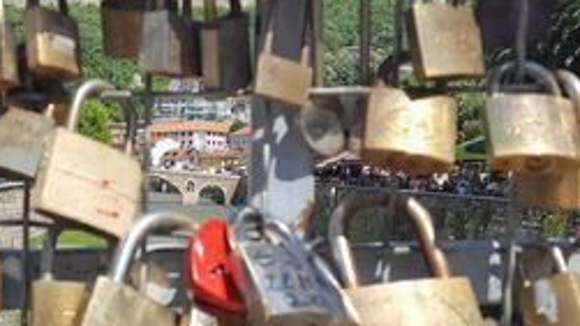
Estimate the padlock shackle at <375, 204>'s real width, not how big it looks in the image.
43 mm
Need depth of the red padlock at <213, 271> from the camera.
626 mm
How far does the padlock shackle at <375, 204> lie from the point of view of this shot?
677 mm
